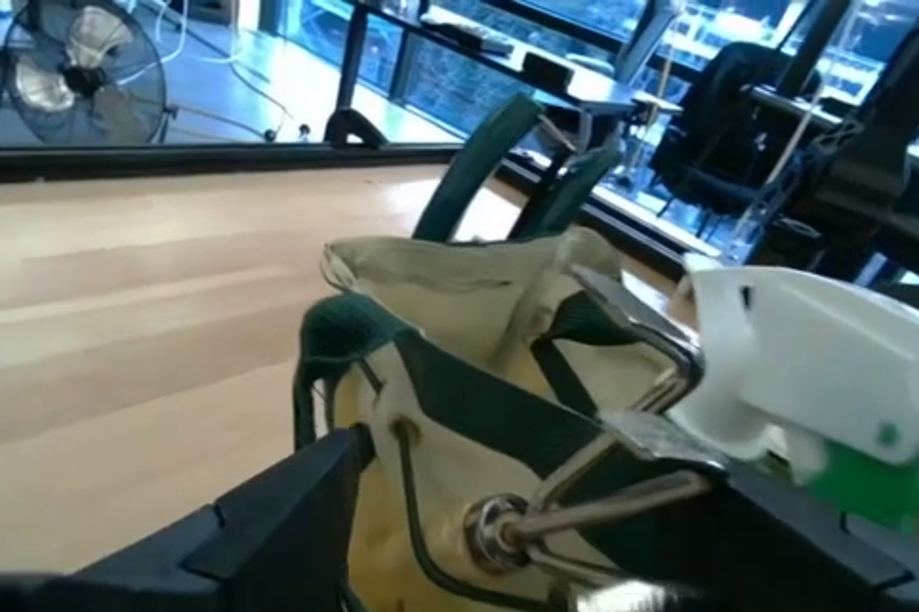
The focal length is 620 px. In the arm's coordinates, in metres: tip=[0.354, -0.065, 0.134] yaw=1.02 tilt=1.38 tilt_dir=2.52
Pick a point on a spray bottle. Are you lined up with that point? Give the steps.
Spray bottle: pixel (839, 389)
Going straight down, the gripper lands: below the picture
Gap right in the picture: about 0.058 m
Gap up in the picture: about 0.011 m
Picture right, in the arm's axes = (cos(yaw), sin(yaw)) = (cos(1.02), sin(1.02)) = (0.523, 0.852)
Picture up, in the arm's axes = (-sin(yaw), cos(yaw)) = (-0.852, 0.523)
Move = gap right * picture right + gap up * picture up = 0.058 * (0.523, 0.852) + 0.011 * (-0.852, 0.523) = (0.021, 0.055) m
New position = tip + move = (0.354, -0.065) + (0.021, 0.055) = (0.375, -0.010) m
Length of the move = sqrt(0.021^2 + 0.055^2) = 0.059 m
Lined up (within 0.02 m)? 0.059 >= 0.02, so no
